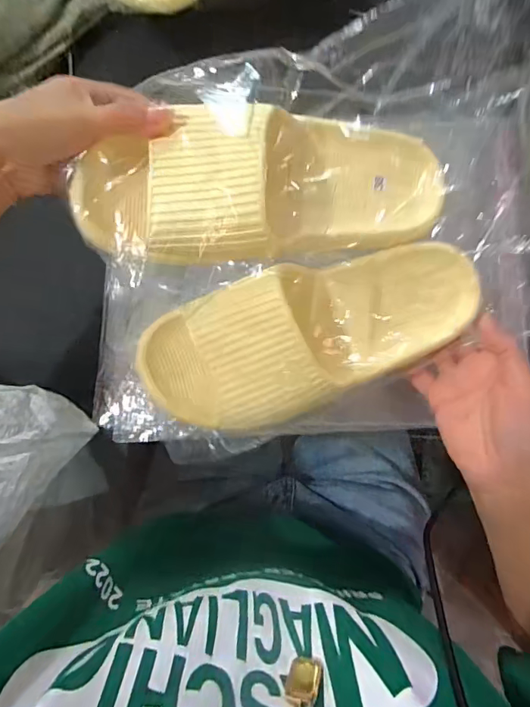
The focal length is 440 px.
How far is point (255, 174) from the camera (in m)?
0.27
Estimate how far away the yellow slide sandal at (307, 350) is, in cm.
30.7
